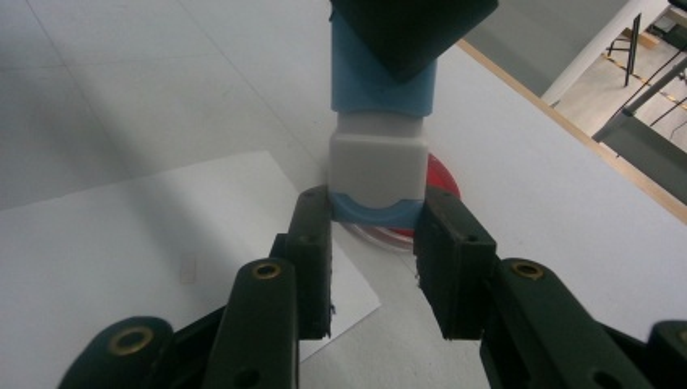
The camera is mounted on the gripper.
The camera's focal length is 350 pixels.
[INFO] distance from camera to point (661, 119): 275.6 cm
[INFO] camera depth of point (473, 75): 37.7 cm
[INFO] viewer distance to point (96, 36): 20.8 cm
